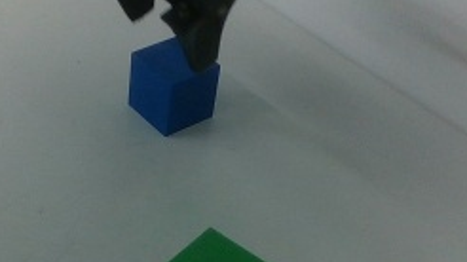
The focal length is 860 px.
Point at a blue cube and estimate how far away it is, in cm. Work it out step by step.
Location: (171, 93)
Opposite edges: (129, 83), (215, 89)
Apparent size = √((215 - 129)² + (89 - 83)²) = 86 px
Physical size ≈ 6.8 cm
Depth = focal length × physical size / apparent size = 860 × 6.8 / 86 = 68.0 cm
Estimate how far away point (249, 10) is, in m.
0.83
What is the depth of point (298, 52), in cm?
79.0
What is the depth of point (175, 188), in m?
0.64
